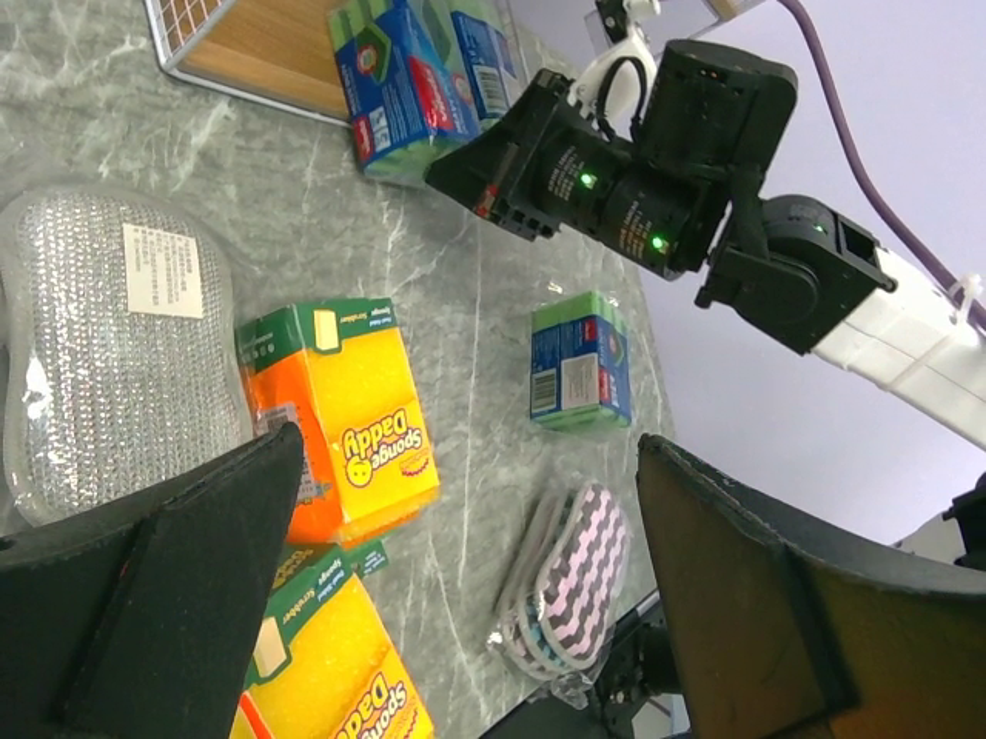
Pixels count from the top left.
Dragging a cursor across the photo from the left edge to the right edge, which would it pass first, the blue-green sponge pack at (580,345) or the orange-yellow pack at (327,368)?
The orange-yellow pack

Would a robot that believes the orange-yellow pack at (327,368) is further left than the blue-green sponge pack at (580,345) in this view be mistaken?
No

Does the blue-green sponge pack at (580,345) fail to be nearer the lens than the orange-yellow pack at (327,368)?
Yes

